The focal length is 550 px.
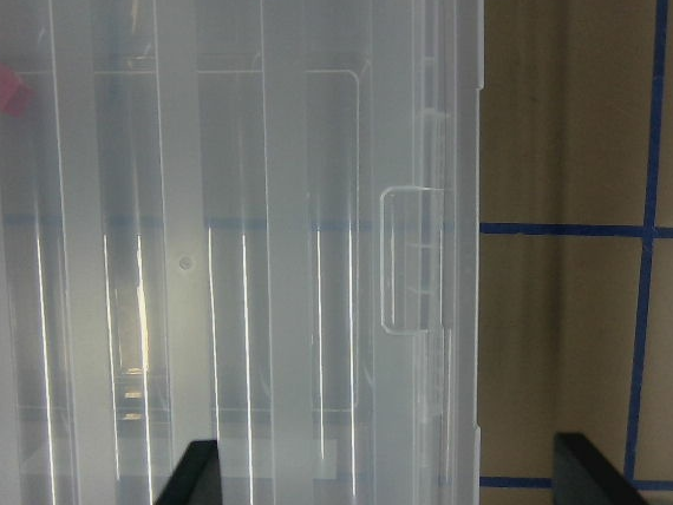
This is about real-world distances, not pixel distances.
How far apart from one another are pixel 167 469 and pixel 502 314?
1.003 ft

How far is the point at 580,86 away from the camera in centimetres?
47.5

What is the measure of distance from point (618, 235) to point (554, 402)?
0.534ft

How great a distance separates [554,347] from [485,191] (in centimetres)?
15.6

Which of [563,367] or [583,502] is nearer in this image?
[583,502]

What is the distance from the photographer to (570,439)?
13.7 cm

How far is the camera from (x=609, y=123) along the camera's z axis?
1.567 feet

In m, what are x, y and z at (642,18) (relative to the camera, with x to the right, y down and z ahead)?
(0.264, -0.202, 0.469)

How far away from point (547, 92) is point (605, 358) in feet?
0.802

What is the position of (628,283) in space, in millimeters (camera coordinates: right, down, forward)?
(263, 28, 491)

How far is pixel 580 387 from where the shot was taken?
50.1 cm

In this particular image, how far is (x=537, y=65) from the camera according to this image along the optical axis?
474 millimetres

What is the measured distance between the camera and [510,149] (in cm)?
48.1

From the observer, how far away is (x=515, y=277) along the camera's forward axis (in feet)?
1.615

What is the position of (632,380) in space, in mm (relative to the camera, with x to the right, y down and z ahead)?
(271, 117, 499)

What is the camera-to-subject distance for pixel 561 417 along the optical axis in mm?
504

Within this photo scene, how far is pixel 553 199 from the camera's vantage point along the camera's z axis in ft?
1.591

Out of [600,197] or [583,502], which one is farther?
[600,197]

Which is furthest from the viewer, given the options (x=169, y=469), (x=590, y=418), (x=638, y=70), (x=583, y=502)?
(x=590, y=418)

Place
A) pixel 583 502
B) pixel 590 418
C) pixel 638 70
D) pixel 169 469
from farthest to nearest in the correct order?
pixel 590 418 → pixel 638 70 → pixel 169 469 → pixel 583 502

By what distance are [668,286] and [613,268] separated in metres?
0.053

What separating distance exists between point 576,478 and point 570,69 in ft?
1.415

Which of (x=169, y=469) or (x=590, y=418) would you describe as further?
(x=590, y=418)
